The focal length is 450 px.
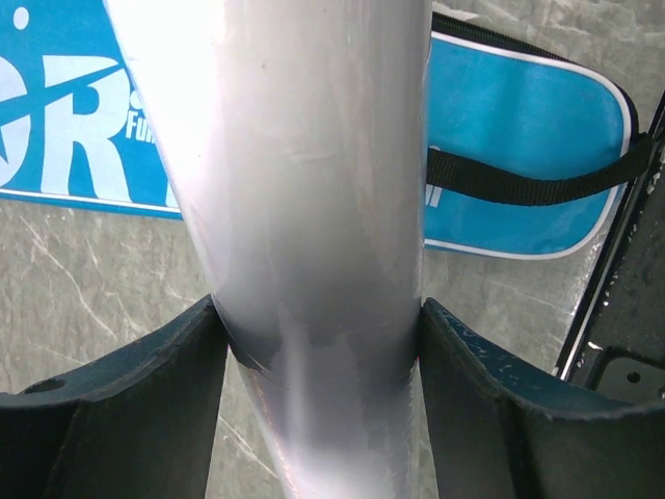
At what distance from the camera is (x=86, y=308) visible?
368mm

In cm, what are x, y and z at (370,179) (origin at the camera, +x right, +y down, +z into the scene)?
(0.8, -1.4, 9.1)

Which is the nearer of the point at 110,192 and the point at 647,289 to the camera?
the point at 647,289

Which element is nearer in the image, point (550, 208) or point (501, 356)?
point (501, 356)

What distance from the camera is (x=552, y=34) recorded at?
23.7 centimetres

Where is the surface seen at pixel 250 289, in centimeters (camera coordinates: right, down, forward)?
(-1.9, 0.9, 10.3)

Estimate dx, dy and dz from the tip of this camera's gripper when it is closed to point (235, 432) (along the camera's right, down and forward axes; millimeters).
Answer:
(-71, 119, 186)

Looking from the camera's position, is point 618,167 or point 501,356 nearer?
point 501,356

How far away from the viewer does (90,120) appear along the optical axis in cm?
32.9

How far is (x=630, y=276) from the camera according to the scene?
23.8 centimetres

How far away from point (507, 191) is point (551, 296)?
0.07 meters

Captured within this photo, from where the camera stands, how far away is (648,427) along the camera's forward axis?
0.133 ft

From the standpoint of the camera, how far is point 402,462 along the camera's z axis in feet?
0.51

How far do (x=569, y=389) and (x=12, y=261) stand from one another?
0.44 m

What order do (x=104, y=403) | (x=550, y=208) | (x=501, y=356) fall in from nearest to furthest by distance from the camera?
1. (x=104, y=403)
2. (x=501, y=356)
3. (x=550, y=208)

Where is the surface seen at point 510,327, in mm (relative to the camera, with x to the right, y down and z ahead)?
(106, 47, 263)

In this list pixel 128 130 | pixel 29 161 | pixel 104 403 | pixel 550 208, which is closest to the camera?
pixel 104 403

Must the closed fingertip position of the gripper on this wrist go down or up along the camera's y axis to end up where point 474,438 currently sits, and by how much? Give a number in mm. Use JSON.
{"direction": "down", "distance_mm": 18}

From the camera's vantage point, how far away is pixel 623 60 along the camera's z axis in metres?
0.23

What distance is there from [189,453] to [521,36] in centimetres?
25.4

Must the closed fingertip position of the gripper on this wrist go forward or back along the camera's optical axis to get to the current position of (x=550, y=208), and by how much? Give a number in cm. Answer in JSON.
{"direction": "forward", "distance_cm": 7.9}

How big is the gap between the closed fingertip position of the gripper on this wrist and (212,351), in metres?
0.04

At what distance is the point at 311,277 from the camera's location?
0.322 ft

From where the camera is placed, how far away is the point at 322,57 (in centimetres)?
7.5

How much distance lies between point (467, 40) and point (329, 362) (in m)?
0.20

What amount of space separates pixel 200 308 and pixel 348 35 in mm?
83

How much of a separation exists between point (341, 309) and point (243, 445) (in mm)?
274
